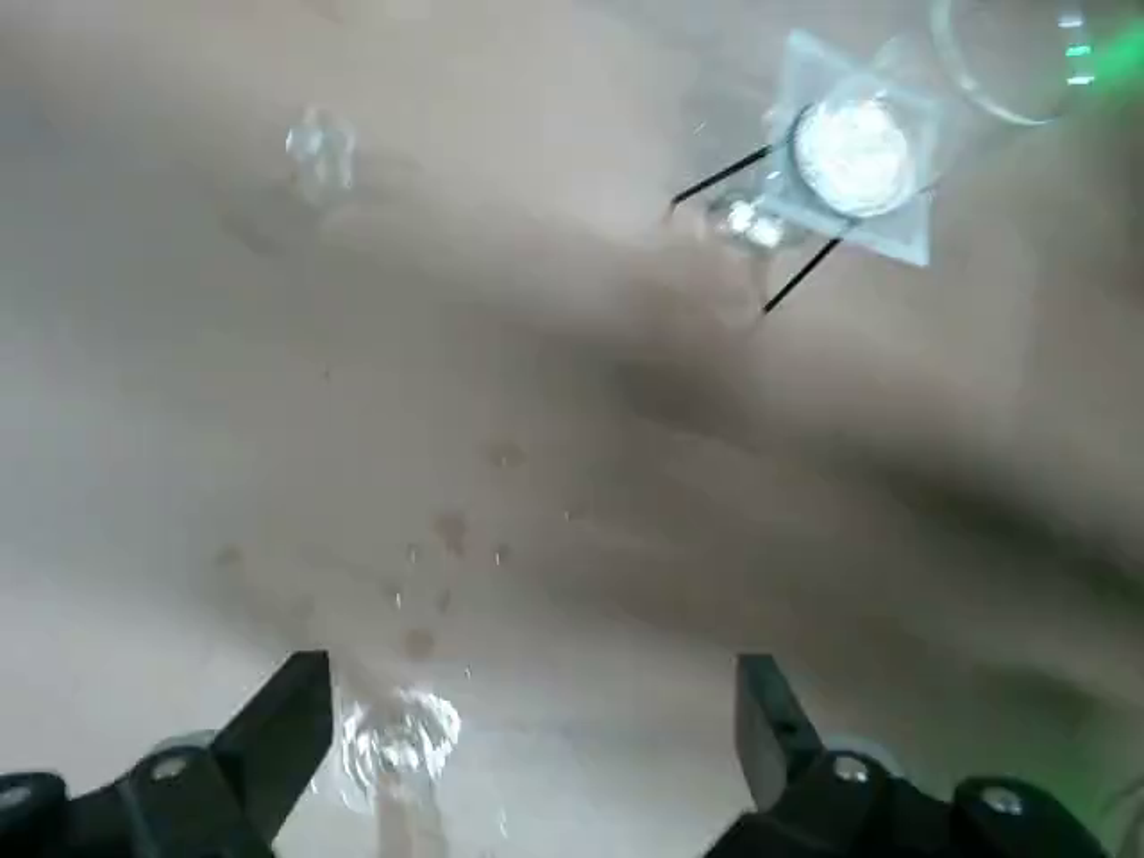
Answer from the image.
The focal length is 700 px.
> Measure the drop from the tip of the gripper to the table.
31.8 cm
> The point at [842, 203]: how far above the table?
13.1 cm
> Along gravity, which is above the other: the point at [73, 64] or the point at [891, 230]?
the point at [891, 230]
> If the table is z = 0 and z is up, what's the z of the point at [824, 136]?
13.4 cm
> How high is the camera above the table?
47.5 cm
